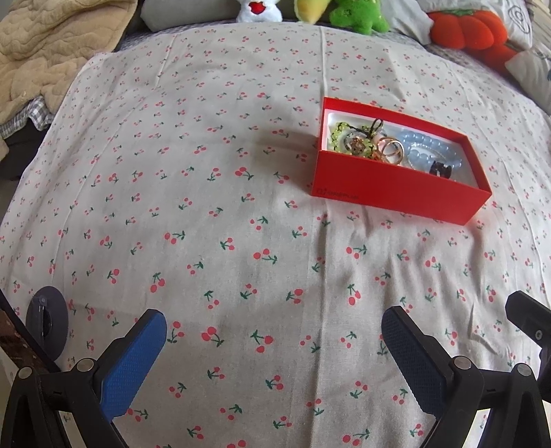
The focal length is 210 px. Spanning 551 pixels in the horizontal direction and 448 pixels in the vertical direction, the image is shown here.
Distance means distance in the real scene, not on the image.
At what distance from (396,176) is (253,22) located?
475 mm

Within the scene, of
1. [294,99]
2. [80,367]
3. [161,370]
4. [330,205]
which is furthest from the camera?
[294,99]

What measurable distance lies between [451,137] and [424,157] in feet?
0.22

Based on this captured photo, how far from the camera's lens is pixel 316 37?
0.38m

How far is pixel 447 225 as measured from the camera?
0.717 ft

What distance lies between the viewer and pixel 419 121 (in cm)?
22.6

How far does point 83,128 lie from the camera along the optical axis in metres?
0.35

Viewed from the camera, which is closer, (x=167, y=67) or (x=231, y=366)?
(x=231, y=366)

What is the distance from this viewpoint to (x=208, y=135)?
0.901 ft

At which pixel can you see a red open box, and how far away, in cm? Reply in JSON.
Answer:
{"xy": [396, 188], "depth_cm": 20.4}

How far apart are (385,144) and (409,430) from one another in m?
0.25

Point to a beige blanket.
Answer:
(51,48)

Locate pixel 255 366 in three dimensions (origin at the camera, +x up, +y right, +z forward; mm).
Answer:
(-91, -14, 154)

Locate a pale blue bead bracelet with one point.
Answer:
(425,150)

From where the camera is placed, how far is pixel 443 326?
0.546ft

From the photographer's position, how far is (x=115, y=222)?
0.718 ft

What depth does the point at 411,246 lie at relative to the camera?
20.8cm

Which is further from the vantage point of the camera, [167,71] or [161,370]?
[167,71]

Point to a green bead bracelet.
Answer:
(339, 132)

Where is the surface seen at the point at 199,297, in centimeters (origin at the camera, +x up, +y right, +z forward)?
(-5.0, -5.9, 18.5)

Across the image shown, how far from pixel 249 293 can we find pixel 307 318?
4.8 centimetres
